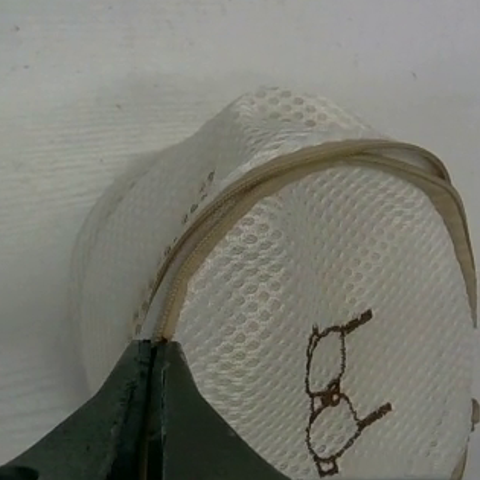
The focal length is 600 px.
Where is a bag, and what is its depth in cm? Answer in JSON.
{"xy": [290, 244], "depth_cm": 18.0}
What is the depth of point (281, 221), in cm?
17.8
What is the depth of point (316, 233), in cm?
18.6
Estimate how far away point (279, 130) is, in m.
0.193
